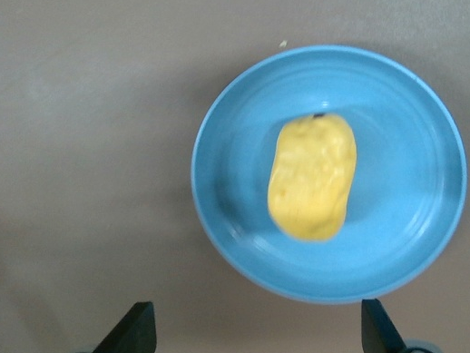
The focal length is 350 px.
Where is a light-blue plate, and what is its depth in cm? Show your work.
Location: (409, 186)
Opposite edges: (191, 174), (465, 174)
Apparent size = 465 - 191 = 274 px
Actual size ≈ 19.4 cm
Depth = focal length · actual size / apparent size = 350 · 19.4 / 274 = 24.8 cm
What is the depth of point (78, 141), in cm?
30.1
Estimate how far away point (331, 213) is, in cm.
23.2
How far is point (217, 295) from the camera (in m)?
0.33
